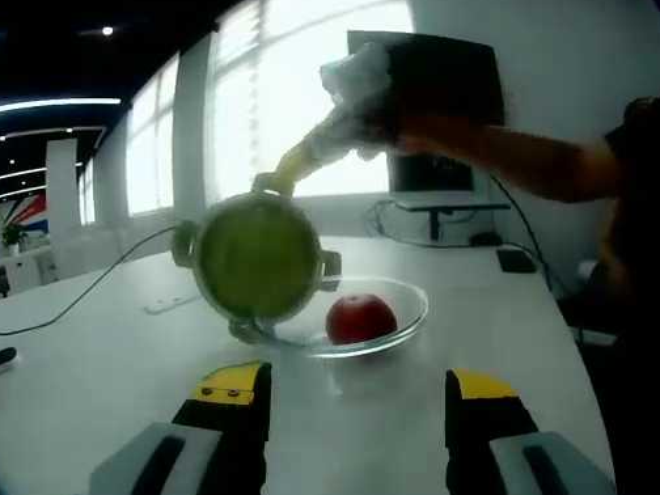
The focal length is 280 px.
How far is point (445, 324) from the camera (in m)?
0.328
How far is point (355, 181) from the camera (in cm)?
153.1
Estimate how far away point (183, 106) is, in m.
2.219
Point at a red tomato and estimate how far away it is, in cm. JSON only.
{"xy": [359, 316], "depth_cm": 25.7}
